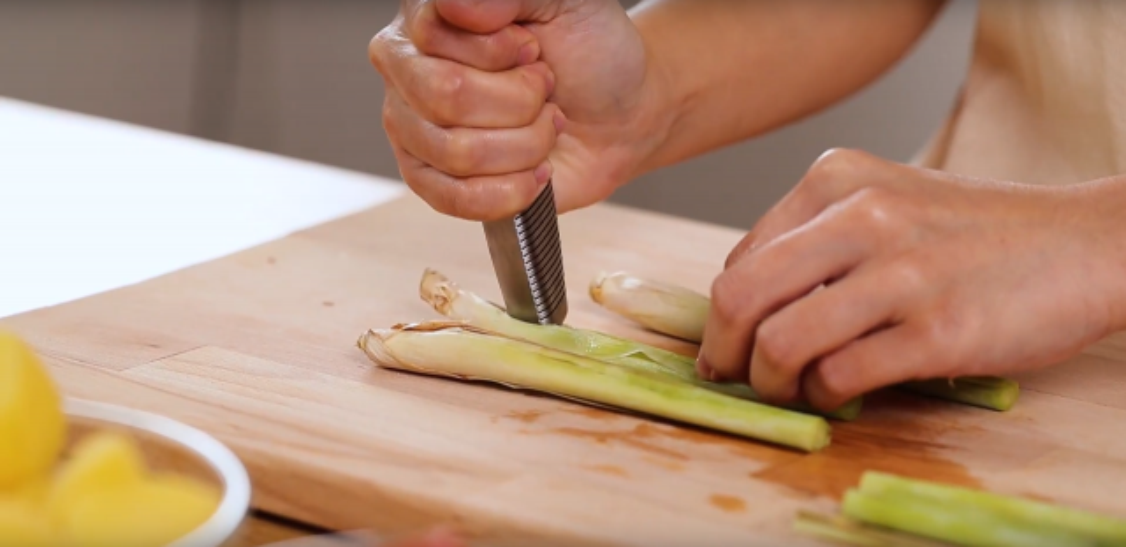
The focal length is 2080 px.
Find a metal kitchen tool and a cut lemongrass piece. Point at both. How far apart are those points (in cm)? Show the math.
Metal kitchen tool: pixel (530, 261), depth ≈ 79.0 cm
Cut lemongrass piece: pixel (583, 382), depth ≈ 70.9 cm
Difference across the image ≈ 4.6 cm
Depth difference = 79.0 - 70.9 = 8.1 cm
Total distance = √(difference across the image² + depth difference²) = √(4.6² + 8.1²) = 9.3 cm
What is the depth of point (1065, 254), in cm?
70.5
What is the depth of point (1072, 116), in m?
0.954
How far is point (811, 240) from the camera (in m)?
0.676
